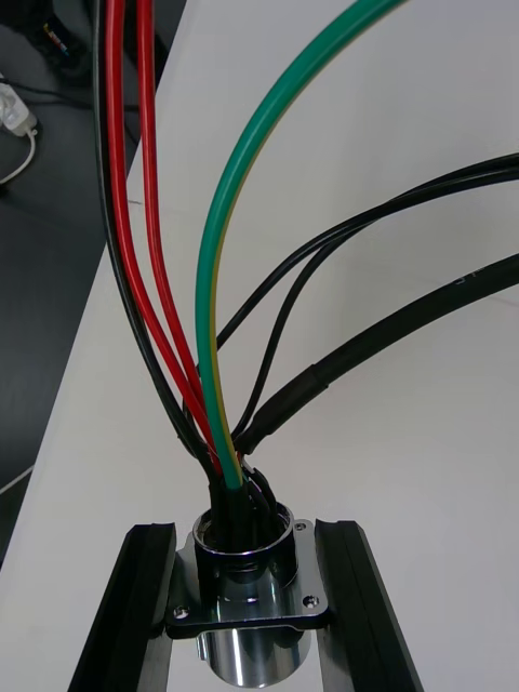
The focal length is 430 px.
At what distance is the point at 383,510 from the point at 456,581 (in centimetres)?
5.4

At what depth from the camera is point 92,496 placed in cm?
27.2

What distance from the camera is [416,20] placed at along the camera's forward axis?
264 mm

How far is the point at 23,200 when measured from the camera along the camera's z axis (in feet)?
3.616

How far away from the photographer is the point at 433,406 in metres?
0.244

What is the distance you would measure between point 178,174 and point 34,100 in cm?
113.9

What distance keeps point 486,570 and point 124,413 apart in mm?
230

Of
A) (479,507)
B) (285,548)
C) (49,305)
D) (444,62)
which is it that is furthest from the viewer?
(49,305)

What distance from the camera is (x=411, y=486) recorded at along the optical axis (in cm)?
24.2

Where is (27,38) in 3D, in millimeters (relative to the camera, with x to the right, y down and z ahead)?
(-585, -786, 1076)

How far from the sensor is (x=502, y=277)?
8.1 cm

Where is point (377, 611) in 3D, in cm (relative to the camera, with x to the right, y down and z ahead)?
(2.2, 4.9, 7.7)

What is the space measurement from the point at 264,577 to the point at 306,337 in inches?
6.97

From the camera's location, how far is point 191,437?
0.099 metres

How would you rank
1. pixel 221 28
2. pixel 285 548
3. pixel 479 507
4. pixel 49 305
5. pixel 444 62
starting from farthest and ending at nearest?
pixel 49 305, pixel 221 28, pixel 444 62, pixel 479 507, pixel 285 548

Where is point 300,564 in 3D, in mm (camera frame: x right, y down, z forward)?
(10, 52, 99)

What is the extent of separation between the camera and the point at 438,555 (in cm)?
23.7

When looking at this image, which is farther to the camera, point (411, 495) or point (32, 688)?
point (32, 688)

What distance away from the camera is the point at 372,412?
249 millimetres

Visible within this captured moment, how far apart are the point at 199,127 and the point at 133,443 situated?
0.698 ft

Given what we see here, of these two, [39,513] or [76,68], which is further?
[76,68]

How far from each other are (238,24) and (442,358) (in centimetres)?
25.6

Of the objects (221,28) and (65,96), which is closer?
(221,28)
